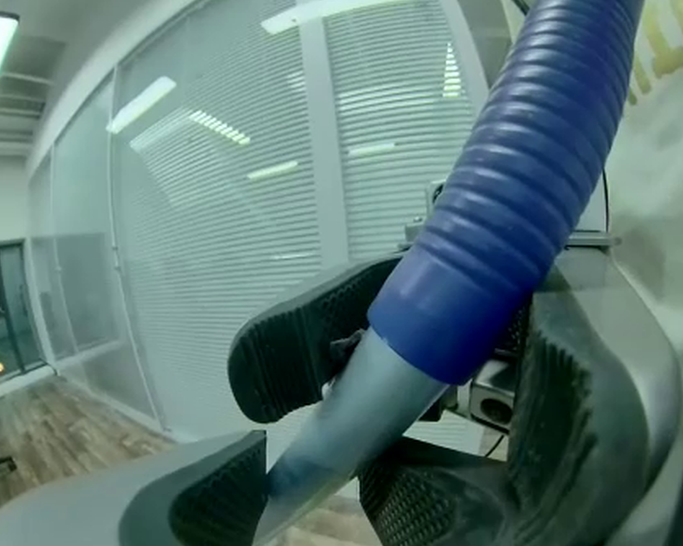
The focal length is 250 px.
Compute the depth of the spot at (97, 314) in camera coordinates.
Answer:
Roughly 123.0 cm.
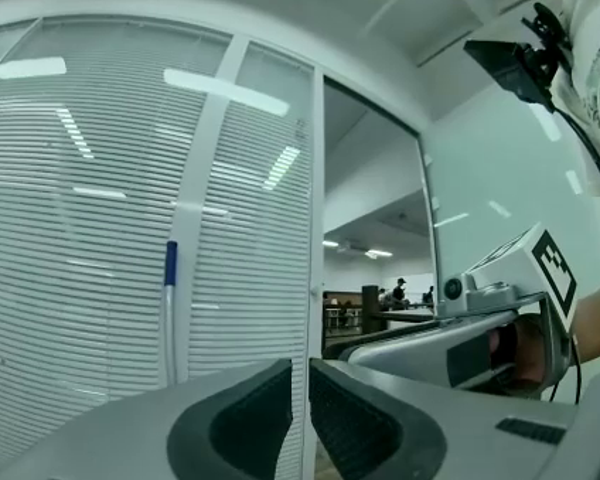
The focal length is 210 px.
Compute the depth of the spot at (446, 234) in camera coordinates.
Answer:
Roughly 122.4 cm.
